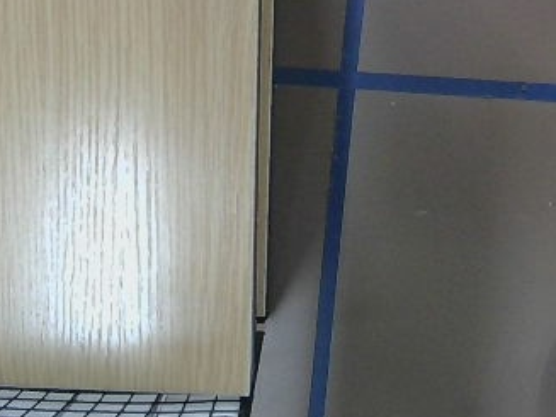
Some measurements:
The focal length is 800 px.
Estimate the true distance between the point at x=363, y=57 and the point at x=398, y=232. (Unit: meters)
Looks like 0.104 m.
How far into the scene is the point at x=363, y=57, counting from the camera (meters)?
0.462 m from the camera.
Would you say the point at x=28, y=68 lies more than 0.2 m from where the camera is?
Yes
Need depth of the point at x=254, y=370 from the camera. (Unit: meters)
That's 0.347 m.
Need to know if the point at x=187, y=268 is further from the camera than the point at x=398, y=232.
No
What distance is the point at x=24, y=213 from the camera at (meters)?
It's 0.340 m away.
